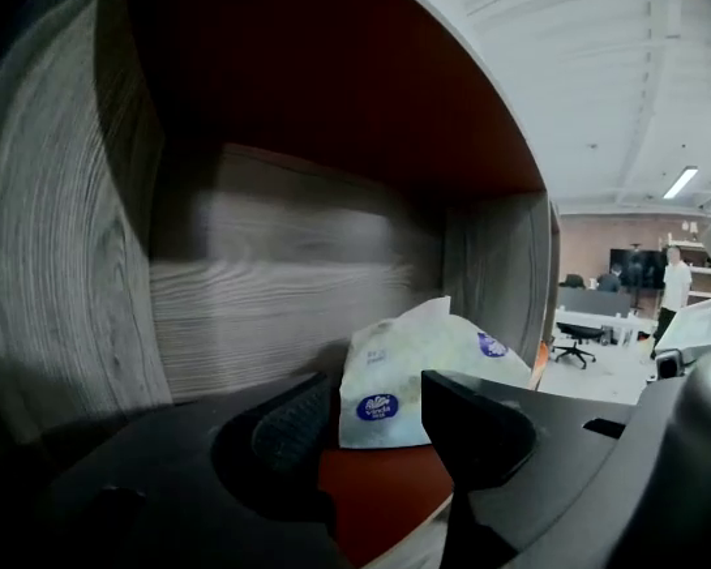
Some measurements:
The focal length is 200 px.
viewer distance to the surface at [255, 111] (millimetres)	83
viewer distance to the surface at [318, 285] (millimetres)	162
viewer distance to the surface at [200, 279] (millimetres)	115
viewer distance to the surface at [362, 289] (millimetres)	185
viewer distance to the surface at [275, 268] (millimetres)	142
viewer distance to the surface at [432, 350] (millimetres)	123
